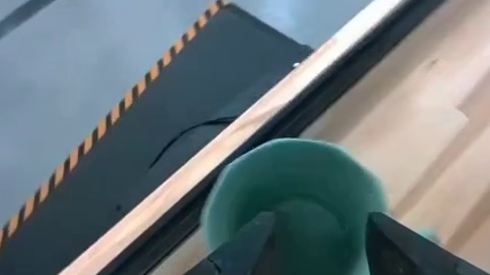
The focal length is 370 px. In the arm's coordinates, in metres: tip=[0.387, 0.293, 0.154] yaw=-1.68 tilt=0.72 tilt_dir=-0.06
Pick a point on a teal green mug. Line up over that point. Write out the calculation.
Teal green mug: at (302, 203)
Spot straight below the gripper: (319, 273)
Offset right in the image ≈ -0.011 m
Offset up in the image ≈ 0.048 m
Image right, in the arm's axes = (cos(yaw), sin(yaw)) = (cos(-1.68), sin(-1.68)) = (-0.109, -0.994)
Image up, in the arm's axes = (-sin(yaw), cos(yaw)) = (0.994, -0.109)
Move = offset right × image right + offset up × image up = -0.011 × (-0.109, -0.994) + 0.048 × (0.994, -0.109) = (0.049, 0.006) m
Target = tip + move = (0.387, 0.293) + (0.049, 0.006) = (0.436, 0.299) m
Length of the move = √(0.049² + 0.006²) = 0.049 m
Lined up before the move (within 0.02 m)? 0.049 ≥ 0.02, so no
